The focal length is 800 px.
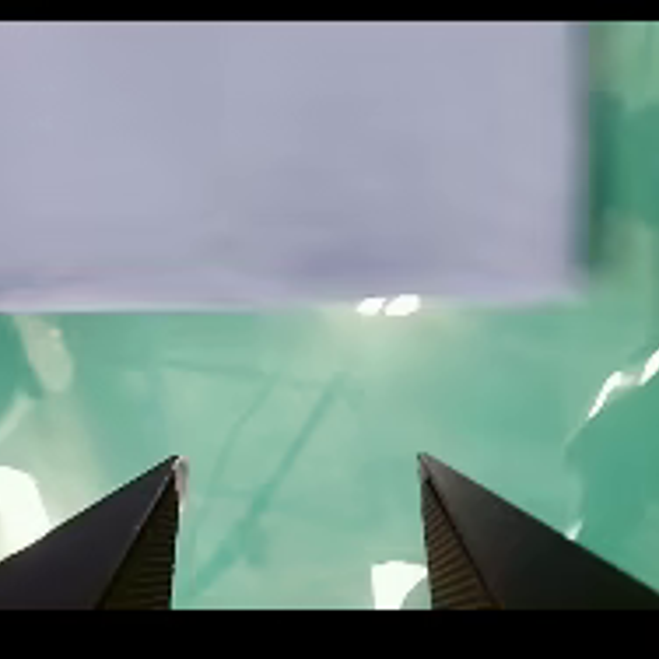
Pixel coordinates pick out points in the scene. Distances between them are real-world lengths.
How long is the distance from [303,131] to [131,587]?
180mm

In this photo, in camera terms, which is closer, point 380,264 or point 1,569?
point 1,569

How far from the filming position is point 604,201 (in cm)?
24.8

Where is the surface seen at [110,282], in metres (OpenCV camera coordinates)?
(-0.089, -0.019, 0.321)

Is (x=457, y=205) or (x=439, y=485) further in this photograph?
(x=457, y=205)

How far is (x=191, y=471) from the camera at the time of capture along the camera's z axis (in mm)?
349

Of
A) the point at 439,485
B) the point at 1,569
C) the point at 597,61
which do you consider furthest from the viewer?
the point at 597,61

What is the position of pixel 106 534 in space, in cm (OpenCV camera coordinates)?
(-3.5, 3.2, 12.2)

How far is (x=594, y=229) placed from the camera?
0.25 meters

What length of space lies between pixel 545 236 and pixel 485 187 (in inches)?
0.94

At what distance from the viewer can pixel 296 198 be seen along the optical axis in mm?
279

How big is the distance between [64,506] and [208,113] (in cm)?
21.7

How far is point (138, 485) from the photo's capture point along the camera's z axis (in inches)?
5.69

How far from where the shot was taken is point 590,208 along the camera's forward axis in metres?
0.25

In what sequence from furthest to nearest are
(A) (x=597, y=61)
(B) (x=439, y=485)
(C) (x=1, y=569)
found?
1. (A) (x=597, y=61)
2. (B) (x=439, y=485)
3. (C) (x=1, y=569)

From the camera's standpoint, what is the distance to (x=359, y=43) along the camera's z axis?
255 mm

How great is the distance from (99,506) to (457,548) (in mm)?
65

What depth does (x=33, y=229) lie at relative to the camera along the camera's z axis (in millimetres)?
324

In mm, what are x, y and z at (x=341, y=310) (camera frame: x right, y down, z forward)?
(4, -7, 290)

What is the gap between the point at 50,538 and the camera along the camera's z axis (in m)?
0.12

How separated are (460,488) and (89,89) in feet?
0.70

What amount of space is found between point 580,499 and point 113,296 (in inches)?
7.61
